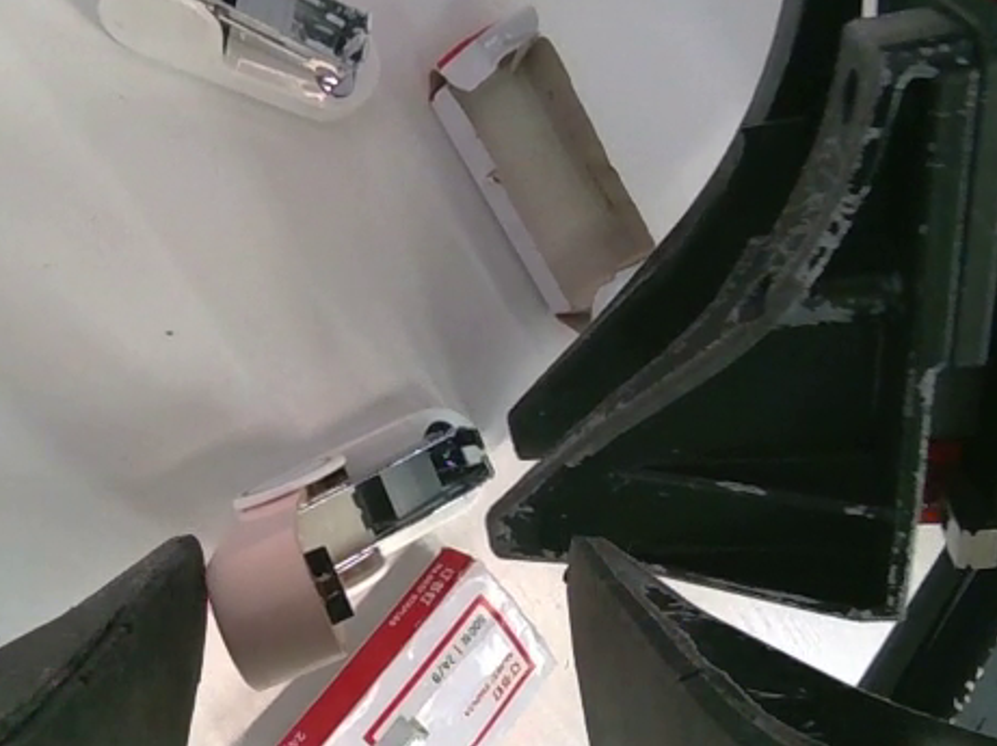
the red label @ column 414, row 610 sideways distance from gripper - right 0.2 in
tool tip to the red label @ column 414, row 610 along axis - 1.0 in
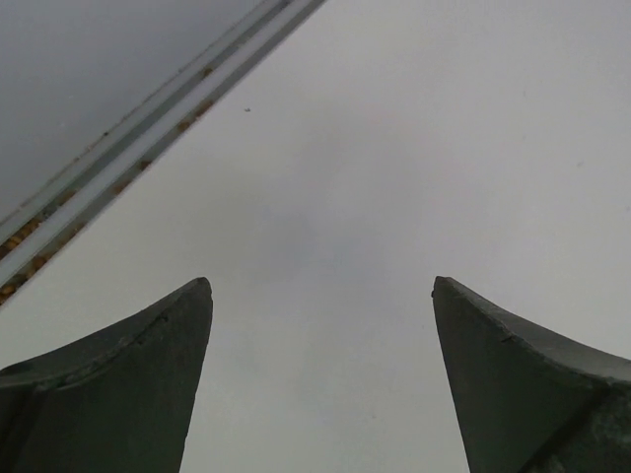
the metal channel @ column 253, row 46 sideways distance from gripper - left 2.2 in
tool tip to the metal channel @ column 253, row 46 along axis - 9.5 in
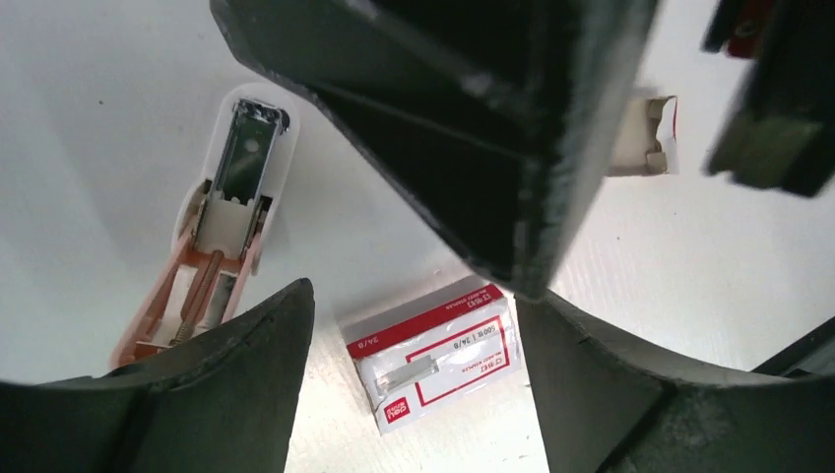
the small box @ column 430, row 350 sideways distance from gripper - right 0.2 in
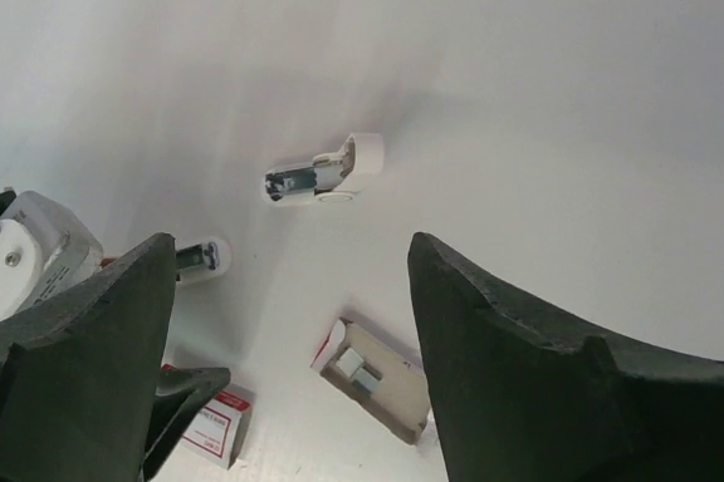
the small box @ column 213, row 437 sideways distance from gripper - left 2.0 in
